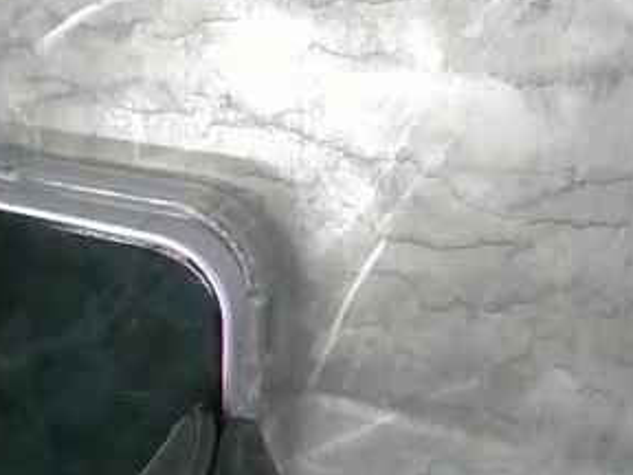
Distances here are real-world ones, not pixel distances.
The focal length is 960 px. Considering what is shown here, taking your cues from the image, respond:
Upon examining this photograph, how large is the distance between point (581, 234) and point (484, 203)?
0.046 ft

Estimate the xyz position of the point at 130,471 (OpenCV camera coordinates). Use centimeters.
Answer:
(-3.4, 4.2, 16.8)

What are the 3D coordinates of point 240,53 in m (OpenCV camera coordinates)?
(-0.012, -0.027, 0.144)

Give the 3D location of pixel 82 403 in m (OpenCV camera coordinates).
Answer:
(-0.042, 0.029, 0.165)

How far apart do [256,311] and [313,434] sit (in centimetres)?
2.7

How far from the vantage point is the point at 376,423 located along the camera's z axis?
0.526 feet

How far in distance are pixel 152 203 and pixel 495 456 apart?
0.07 metres

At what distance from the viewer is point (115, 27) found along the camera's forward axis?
0.15 m

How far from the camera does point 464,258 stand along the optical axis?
14.4 centimetres

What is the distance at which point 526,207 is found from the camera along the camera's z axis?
0.454 feet

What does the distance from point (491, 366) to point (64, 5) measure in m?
0.09

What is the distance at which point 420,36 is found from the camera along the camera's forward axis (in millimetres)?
134

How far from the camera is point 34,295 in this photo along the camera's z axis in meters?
0.16

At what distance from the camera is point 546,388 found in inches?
5.83

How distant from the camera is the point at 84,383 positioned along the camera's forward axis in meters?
0.16

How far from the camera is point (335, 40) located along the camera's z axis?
13.8 cm

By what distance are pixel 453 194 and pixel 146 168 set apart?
0.05 meters

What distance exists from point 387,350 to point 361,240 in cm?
1.9
